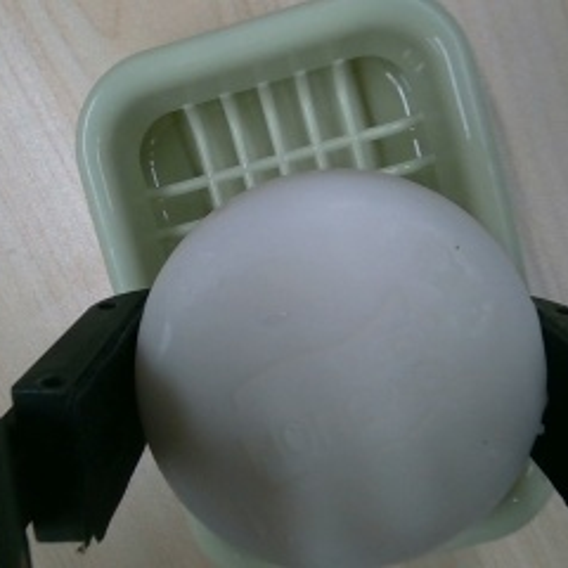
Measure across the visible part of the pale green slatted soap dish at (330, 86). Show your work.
True size ~ 8.3 cm
Edges: (78, 156), (489, 127)
Apparent size = sqrt((489 - 78)**2 + (156 - 127)**2) = 412 px
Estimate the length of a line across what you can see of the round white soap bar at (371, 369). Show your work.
True size ~ 6.1 cm
Edges: (138, 369), (543, 369)
Apparent size = 543 - 138 = 405 px
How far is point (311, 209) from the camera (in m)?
0.073
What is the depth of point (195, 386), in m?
0.073
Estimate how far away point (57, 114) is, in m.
0.139
